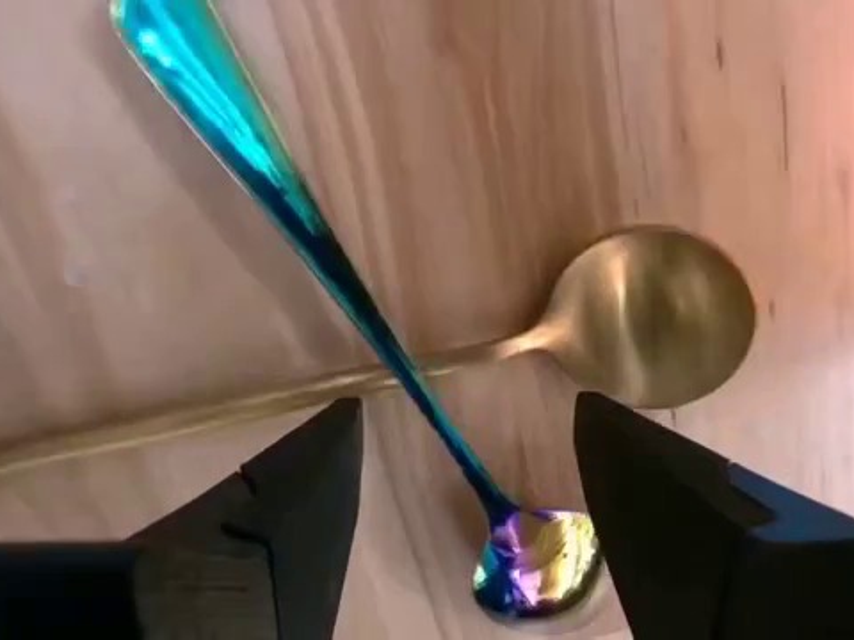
For the TCP to aim directly at the teal-handled spoon at (303, 240), the required in-plane correction is 1.3 in to the left and 1.2 in up.
Measured sideways from the fingers, the position of the gold spoon at (646, 320) is 1.4 in to the right.
On the wrist cam picture, the gold spoon at (646, 320) is away from where the fingers aim, vertically, by 0.6 in up.
